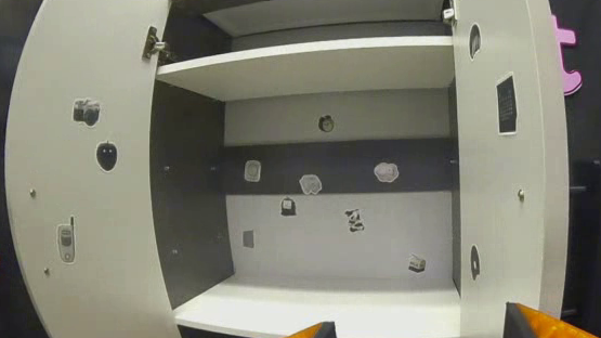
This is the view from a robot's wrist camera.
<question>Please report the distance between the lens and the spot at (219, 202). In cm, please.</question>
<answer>78.9 cm</answer>
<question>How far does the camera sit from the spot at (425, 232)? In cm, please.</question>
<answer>68.9 cm</answer>
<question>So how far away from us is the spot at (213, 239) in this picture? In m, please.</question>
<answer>0.749 m</answer>
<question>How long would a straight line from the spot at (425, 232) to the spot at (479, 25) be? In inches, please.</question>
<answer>21.0 in</answer>
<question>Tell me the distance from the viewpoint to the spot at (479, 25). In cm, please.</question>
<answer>26.6 cm</answer>
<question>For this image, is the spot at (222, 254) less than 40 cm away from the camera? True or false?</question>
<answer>false</answer>
